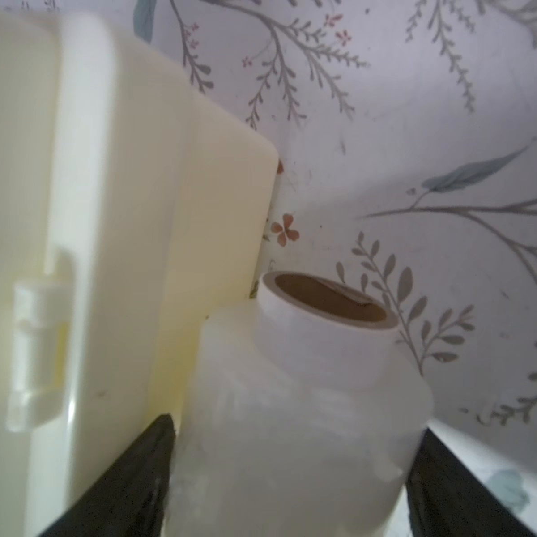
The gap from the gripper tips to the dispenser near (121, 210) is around eight centimetres.
